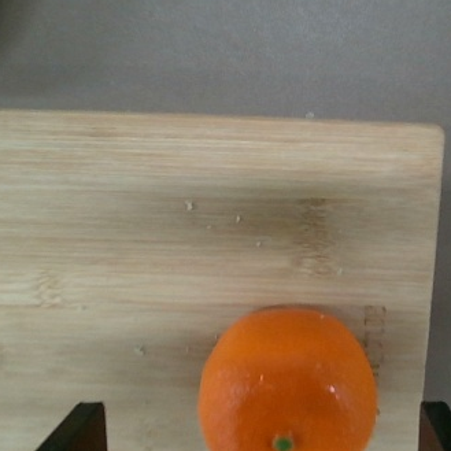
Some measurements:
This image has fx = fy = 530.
Please state whether the wooden cutting board at (130, 263) is down or up from the orange at (289, 399) in the image frame. up
The wooden cutting board at (130, 263) is the destination. Which way should the orange at (289, 399) be pushed: left or right? left
i'm wondering: would 0.8 in forward leave the fingertips short of the orange at (289, 399)? yep
